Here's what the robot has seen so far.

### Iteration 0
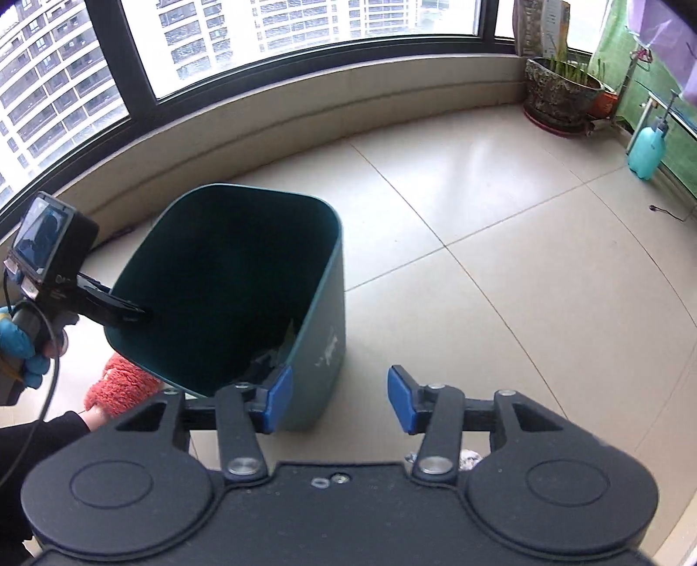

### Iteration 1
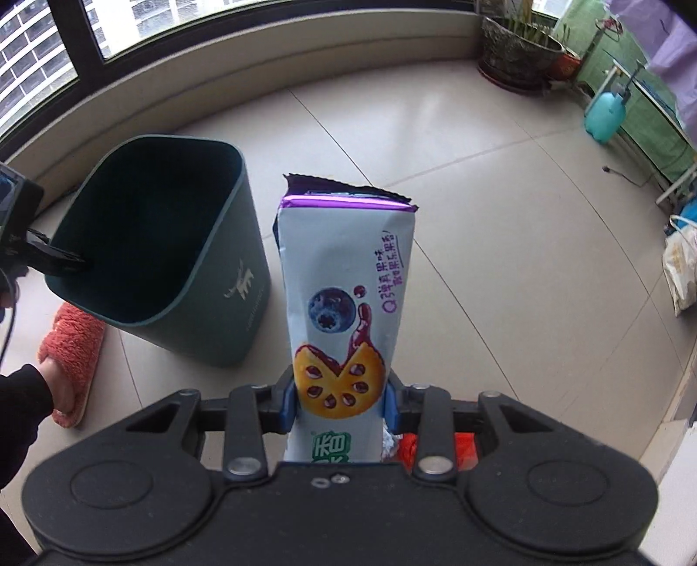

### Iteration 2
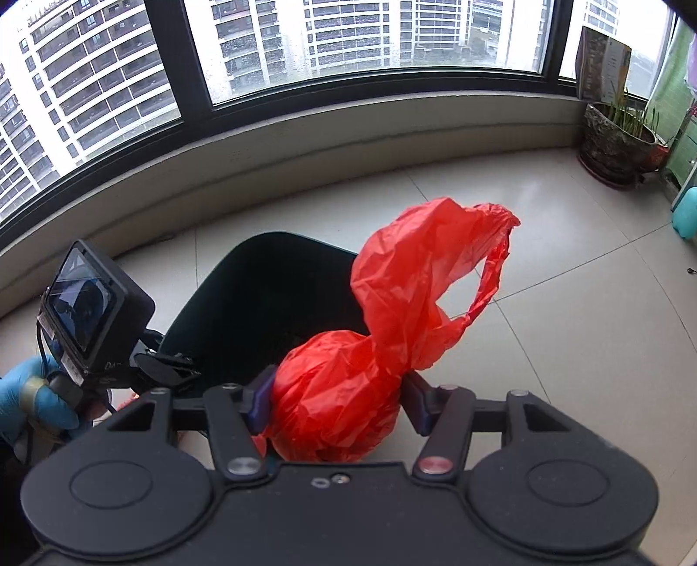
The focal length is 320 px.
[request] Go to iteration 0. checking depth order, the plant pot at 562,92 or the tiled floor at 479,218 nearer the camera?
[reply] The tiled floor.
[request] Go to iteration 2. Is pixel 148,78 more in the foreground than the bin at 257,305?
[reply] No.
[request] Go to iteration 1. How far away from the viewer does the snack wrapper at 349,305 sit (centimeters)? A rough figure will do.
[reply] 10 cm.
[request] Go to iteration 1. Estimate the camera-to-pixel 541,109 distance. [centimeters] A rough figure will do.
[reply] 84 cm.
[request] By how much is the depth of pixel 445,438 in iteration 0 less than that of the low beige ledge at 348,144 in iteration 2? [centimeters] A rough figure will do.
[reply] 67 cm.
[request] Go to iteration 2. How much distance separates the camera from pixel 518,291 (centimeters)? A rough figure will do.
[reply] 58 cm.
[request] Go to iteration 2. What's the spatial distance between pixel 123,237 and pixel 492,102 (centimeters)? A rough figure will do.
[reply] 108 cm.
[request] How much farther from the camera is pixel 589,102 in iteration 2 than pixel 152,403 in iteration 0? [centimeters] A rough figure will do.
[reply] 69 cm.
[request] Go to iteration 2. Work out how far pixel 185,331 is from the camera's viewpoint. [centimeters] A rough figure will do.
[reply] 33 cm.
